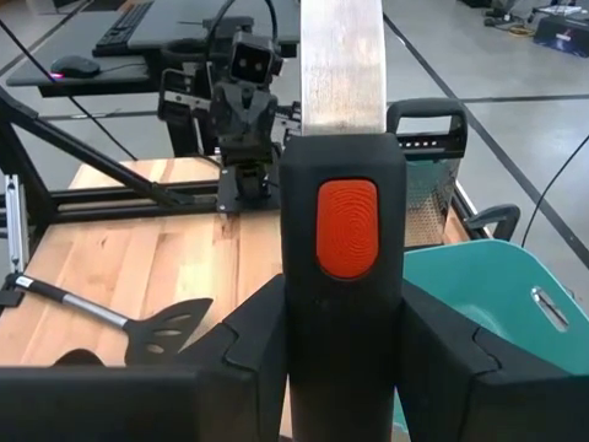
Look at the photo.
Between the surface at <234, 177> and the wide-bladed spatula at <341, 74>, which is at greater depth?
the surface at <234, 177>

Between the surface at <333, 147> and the surface at <259, 65>, which is at greater depth?
the surface at <259, 65>

Between the surface at <53, 280> and the surface at <415, 90>, which is at greater depth?
the surface at <415, 90>

Between the surface at <488, 251> and the surface at <129, 230>, which is at greater depth?
the surface at <129, 230>

